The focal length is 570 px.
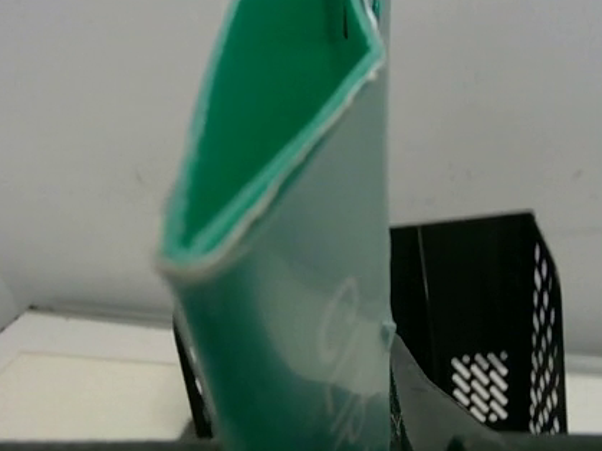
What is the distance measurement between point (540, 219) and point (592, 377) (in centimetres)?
18.4

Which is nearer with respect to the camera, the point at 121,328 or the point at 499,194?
the point at 499,194

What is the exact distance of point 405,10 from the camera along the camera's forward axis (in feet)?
1.76

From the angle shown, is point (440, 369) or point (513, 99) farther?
point (513, 99)

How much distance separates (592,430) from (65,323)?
0.74 m

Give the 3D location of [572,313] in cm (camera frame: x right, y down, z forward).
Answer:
(31.2, 10.1, 61.5)

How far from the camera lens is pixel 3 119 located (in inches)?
32.80

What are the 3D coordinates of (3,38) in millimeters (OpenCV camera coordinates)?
(-366, -231, 756)

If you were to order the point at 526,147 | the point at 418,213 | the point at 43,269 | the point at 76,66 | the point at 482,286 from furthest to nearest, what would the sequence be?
1. the point at 43,269
2. the point at 76,66
3. the point at 418,213
4. the point at 526,147
5. the point at 482,286

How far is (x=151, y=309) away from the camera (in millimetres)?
918

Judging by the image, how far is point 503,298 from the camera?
0.42m

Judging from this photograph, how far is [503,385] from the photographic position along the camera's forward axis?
1.485 feet

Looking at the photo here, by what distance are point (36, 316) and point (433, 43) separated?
730mm

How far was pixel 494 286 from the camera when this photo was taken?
1.361 ft

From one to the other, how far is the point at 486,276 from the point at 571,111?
0.703 ft

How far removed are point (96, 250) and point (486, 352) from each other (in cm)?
65.0

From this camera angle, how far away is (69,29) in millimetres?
709

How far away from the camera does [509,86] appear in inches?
20.87

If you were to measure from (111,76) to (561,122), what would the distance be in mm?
521

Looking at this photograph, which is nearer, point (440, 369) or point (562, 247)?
point (440, 369)

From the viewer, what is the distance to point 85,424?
458mm

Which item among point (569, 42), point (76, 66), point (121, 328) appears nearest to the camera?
point (569, 42)

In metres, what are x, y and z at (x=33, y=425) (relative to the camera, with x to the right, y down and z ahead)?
(-0.214, 0.162, 0.470)
